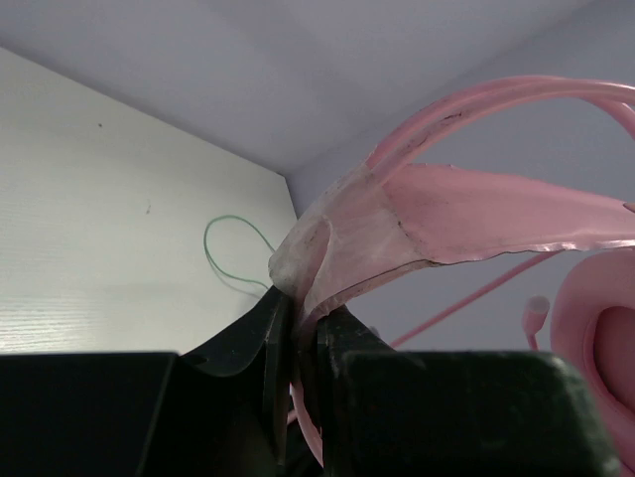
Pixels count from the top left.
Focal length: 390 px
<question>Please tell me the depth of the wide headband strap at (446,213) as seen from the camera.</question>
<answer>roughly 105 mm</answer>
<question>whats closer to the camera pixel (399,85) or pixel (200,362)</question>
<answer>pixel (200,362)</answer>
